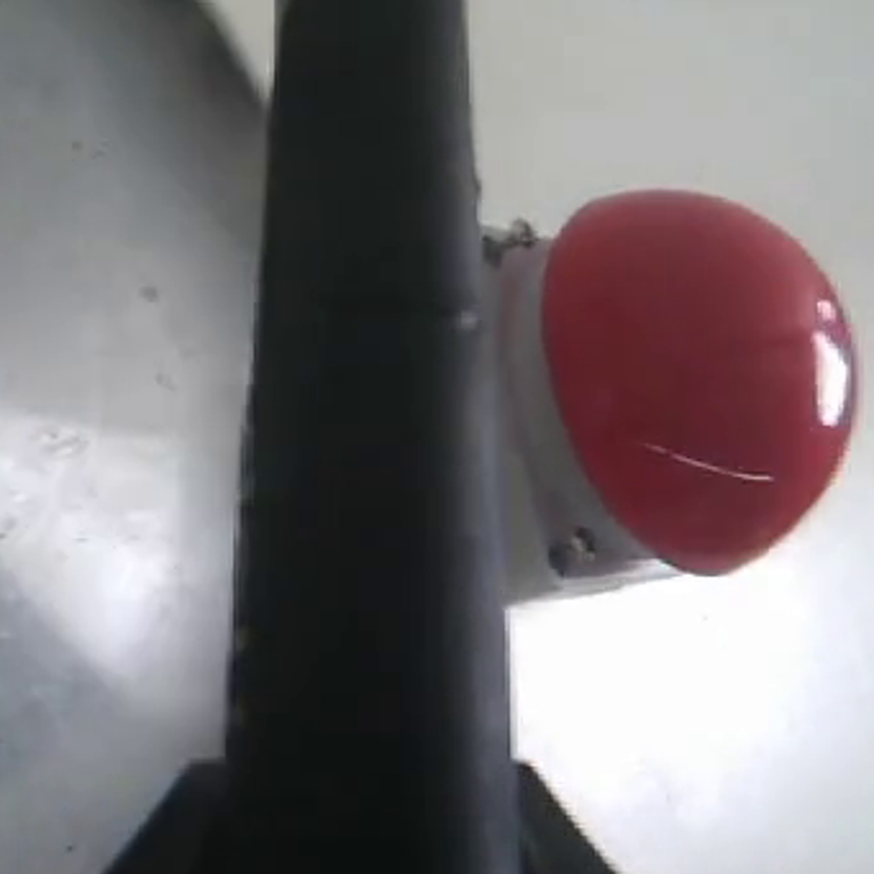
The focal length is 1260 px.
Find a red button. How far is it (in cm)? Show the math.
Pixel: (698, 339)
Opposite edges: (646, 192), (765, 550)
Apparent span = √((765 - 646)² + (550 - 192)²) = 377 px
Real span ≈ 8.5 cm
Distance = focal length · real span / apparent span = 1260 · 8.5 / 377 = 28.4 cm
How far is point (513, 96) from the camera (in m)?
0.355
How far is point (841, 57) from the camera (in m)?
0.562
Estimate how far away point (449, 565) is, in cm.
9.6
